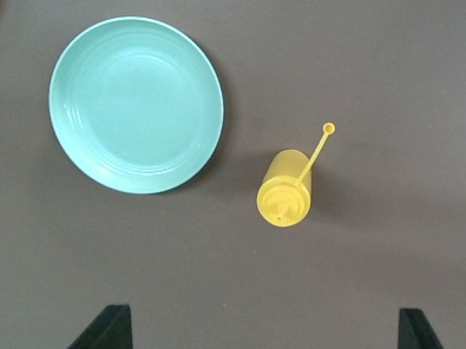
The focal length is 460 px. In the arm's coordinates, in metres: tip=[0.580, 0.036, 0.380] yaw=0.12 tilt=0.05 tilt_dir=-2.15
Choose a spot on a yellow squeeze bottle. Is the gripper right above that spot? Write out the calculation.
Yellow squeeze bottle: at (284, 197)
Where the gripper would land: (292, 173)
Gap right in the image: about -0.006 m
Gap up in the image: about -0.015 m
Image right, in the arm's axes = (cos(yaw), sin(yaw)) = (cos(0.12), sin(0.12)) = (0.993, 0.120)
Image up, in the arm's axes = (-sin(yaw), cos(yaw)) = (-0.120, 0.993)
Move = gap right * image right + gap up * image up = -0.006 * (0.993, 0.120) + (-0.015) * (-0.120, 0.993) = (-0.004, -0.016) m
New position = tip + move = (0.580, 0.036) + (-0.004, -0.016) = (0.576, 0.020) m
Distance to move = sqrt((-0.004)^2 + (-0.016)^2) = 0.016 m
Lined up (within 0.02 m)? 0.016 < 0.02, so yes
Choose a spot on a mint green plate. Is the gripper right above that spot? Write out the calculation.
Mint green plate: at (135, 90)
Where the gripper would land: (292, 173)
Gap right in the image: about -0.185 m
Gap up in the image: about 0.078 m
Image right, in the arm's axes = (cos(yaw), sin(yaw)) = (cos(0.12), sin(0.12)) = (0.993, 0.120)
Image up, in the arm's axes = (-sin(yaw), cos(yaw)) = (-0.120, 0.993)
Move = gap right * image right + gap up * image up = -0.185 * (0.993, 0.120) + 0.078 * (-0.120, 0.993) = (-0.193, 0.055) m
New position = tip + move = (0.580, 0.036) + (-0.193, 0.055) = (0.387, 0.091) m
Distance to move = sqrt((-0.193)^2 + 0.055^2) = 0.201 m
Lined up (within 0.02 m)? 0.201 >= 0.02, so no
